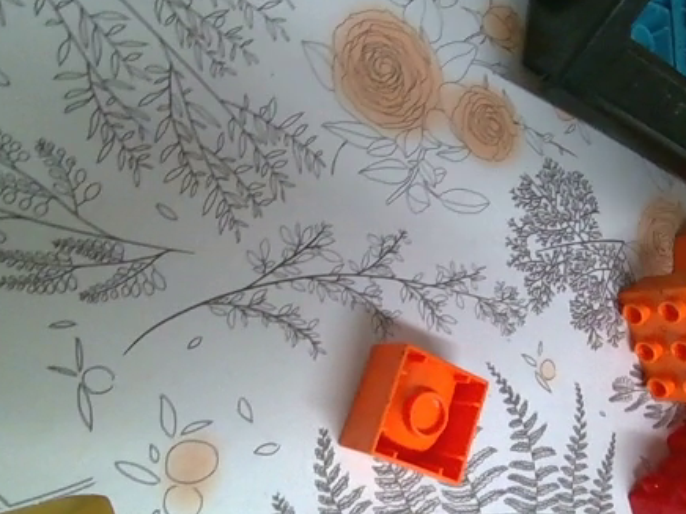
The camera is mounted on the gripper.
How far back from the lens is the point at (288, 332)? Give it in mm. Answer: 172 mm.
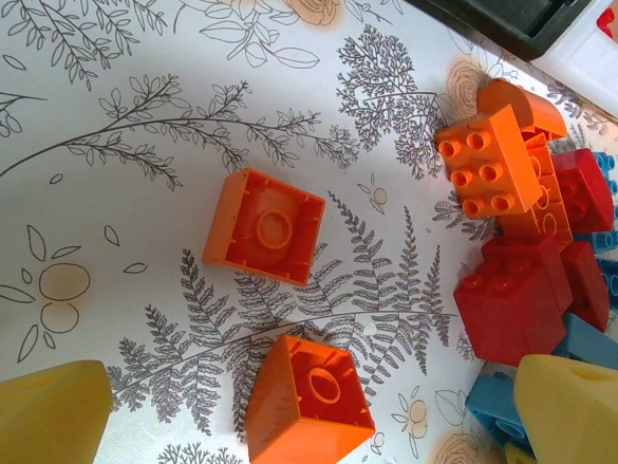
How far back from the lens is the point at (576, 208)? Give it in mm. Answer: 241 mm.
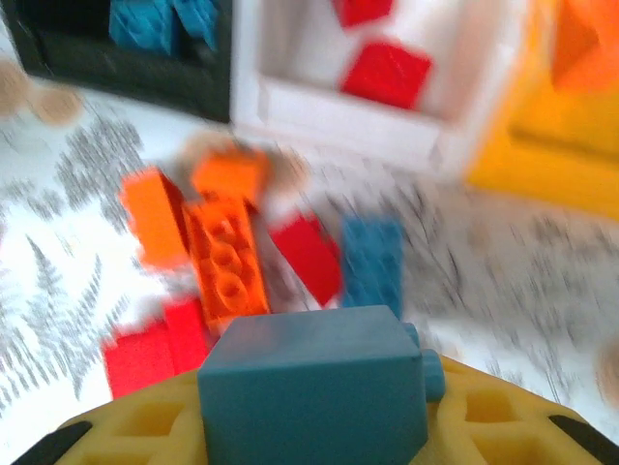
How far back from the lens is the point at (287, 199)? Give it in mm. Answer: 220 mm.
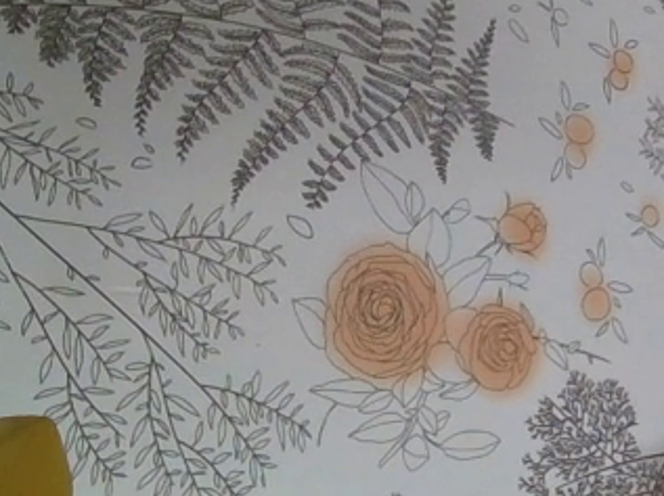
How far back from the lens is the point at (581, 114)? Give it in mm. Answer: 281 mm.
